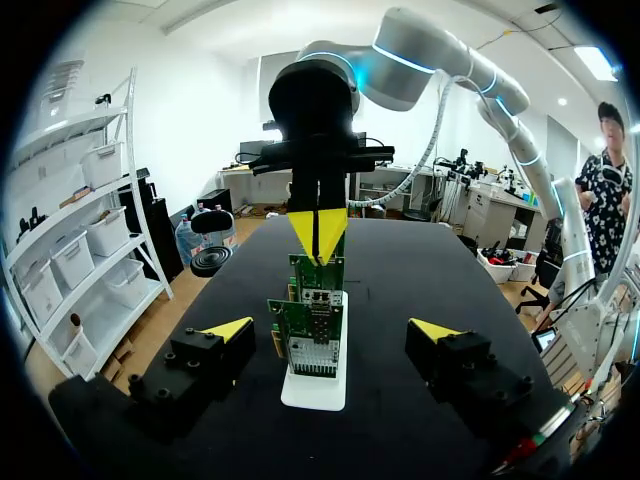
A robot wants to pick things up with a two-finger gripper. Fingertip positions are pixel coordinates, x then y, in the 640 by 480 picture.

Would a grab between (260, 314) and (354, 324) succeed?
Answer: Yes

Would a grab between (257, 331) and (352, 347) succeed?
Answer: No

